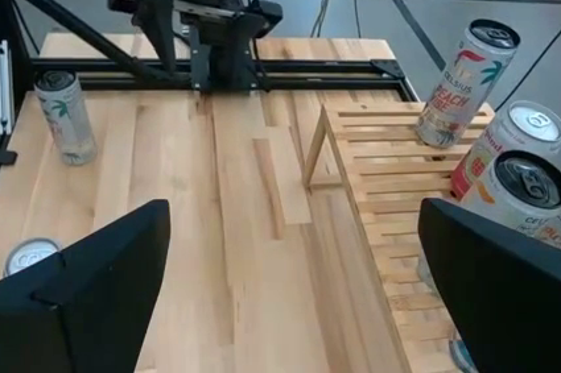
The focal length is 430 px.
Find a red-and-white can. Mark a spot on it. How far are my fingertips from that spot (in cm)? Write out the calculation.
Where the fingertips would meet: pixel (300, 213), depth ≈ 10.9 cm
Red-and-white can: pixel (490, 41), depth ≈ 44.5 cm
Forward = object depth - fingertip depth = 44.5 - 10.9 = 33.6 cm
Right of the fingertips ≈ 23.3 cm
Down from the fingertips ≈ -12.4 cm
Total distance = √(forward² + right² + down²) = √(33.6² + 23.3² + (-12.4)²) = 42.7 cm
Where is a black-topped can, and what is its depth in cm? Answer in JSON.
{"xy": [519, 193], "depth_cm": 30.1}
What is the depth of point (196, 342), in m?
0.513
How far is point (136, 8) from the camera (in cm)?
42.3
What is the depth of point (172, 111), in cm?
77.9
